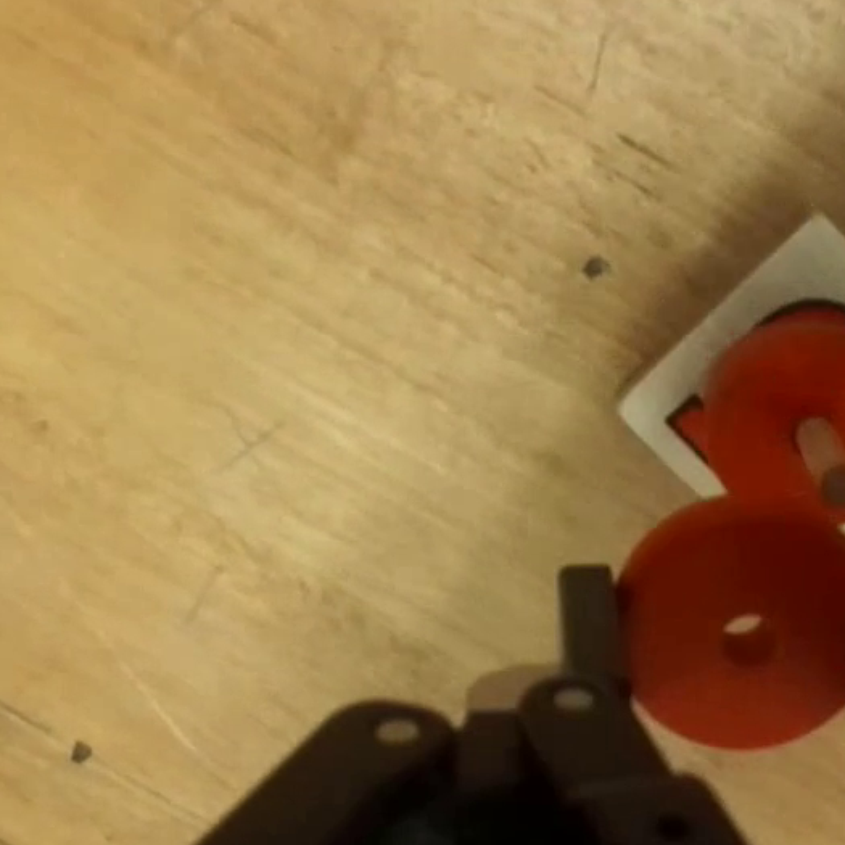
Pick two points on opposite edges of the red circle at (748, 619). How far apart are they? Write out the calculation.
Real size ~ 3.4 cm
Opposite edges: (748, 501), (748, 749)
Apparent size = 749 - 501 = 248 px
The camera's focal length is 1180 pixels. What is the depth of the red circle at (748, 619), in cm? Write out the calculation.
Depth = focal length * real size / apparent size = 1180 * 3.4 / 248 = 16.2 cm
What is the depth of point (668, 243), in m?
0.230
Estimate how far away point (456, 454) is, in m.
0.249
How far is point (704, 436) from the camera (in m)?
0.212
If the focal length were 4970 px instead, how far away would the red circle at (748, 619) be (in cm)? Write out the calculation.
Depth = focal length * real size / apparent size = 4970 * 3.4 / 248 = 68.1 cm
